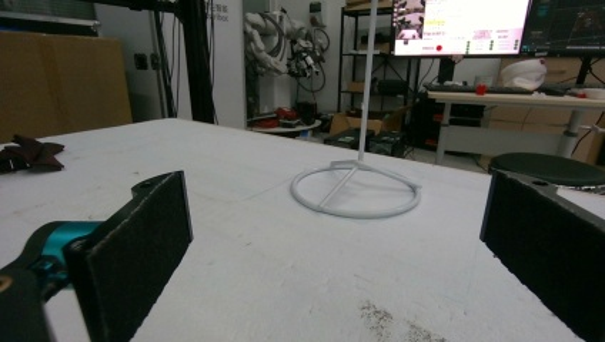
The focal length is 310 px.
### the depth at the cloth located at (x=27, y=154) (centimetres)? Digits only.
40.1

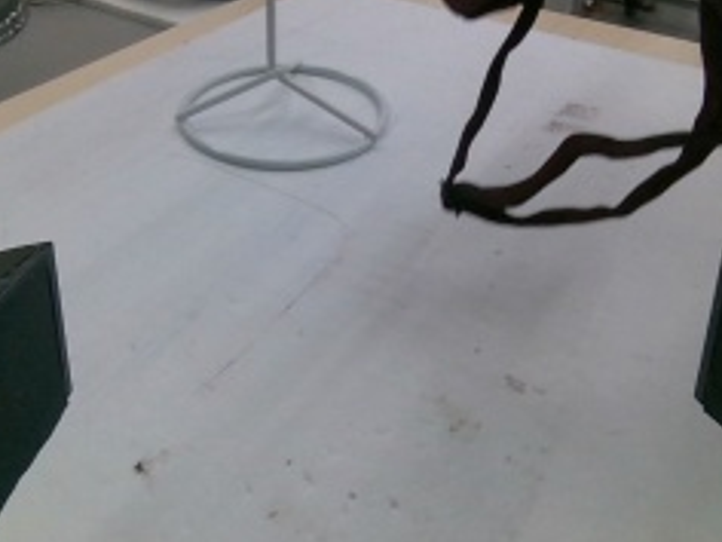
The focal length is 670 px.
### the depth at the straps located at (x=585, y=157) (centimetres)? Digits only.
40.7

